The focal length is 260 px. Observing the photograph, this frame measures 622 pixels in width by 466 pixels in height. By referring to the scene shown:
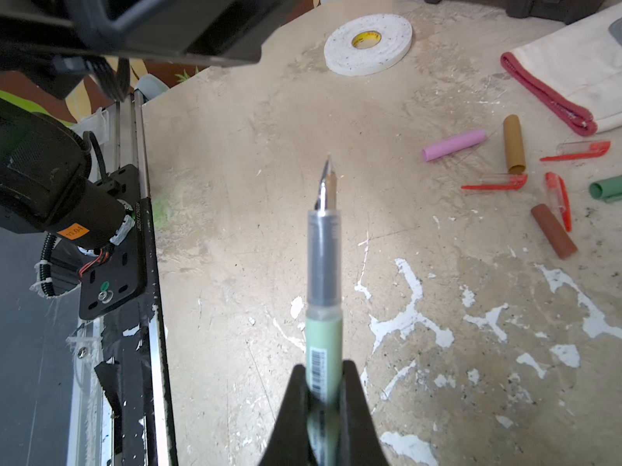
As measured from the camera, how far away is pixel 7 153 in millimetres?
208

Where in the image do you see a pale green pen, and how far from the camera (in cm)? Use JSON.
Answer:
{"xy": [322, 331], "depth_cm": 7.7}

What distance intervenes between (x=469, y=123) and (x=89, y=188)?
40.5 centimetres

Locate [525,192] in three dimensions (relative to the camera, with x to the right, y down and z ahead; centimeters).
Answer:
(18.6, -3.3, 22.3)

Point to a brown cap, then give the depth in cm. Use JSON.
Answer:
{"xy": [554, 235], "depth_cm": 19.5}

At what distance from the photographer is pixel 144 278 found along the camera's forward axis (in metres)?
0.288

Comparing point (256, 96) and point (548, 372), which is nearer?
point (548, 372)

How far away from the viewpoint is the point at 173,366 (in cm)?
23.7

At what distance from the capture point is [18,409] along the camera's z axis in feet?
0.832

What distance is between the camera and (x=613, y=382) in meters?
0.157

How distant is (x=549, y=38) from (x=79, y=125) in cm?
70.4

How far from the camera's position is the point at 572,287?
0.604ft

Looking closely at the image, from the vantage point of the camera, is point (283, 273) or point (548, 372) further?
point (283, 273)

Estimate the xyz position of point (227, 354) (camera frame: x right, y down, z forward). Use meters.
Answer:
(-0.072, 0.098, 0.229)

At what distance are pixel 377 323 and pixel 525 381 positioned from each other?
0.098 m

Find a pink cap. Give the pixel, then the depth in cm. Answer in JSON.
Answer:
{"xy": [454, 145], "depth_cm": 25.2}

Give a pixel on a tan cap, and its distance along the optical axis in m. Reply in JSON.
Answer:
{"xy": [513, 143], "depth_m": 0.231}

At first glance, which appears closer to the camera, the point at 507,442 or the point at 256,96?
the point at 507,442

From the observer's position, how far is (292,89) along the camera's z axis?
376 mm

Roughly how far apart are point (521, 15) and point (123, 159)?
568mm

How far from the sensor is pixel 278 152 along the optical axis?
32.4 centimetres
